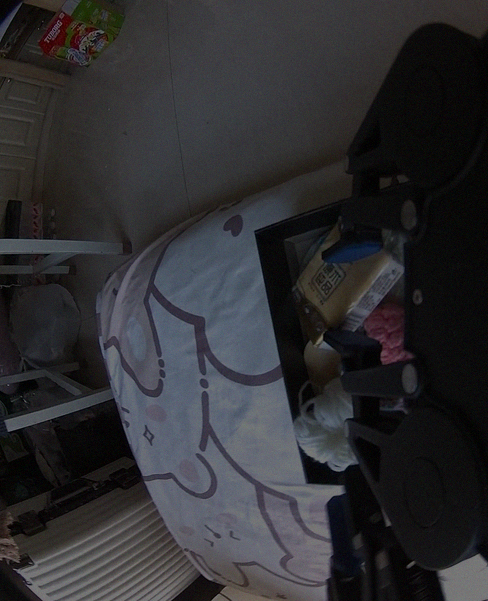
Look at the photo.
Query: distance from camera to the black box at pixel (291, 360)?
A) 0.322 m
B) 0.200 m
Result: B)
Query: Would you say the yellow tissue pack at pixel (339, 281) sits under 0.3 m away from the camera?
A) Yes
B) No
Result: A)
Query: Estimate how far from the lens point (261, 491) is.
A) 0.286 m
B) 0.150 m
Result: A)
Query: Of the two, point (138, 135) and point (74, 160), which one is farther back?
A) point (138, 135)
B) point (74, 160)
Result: B)
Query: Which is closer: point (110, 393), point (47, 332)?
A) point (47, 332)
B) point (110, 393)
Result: B)
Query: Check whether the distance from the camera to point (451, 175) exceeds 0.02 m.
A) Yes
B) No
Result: A)
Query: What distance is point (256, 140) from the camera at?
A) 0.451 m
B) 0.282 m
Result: A)
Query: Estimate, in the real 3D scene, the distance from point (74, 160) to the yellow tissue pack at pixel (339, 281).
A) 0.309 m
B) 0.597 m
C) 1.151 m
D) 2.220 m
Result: C)
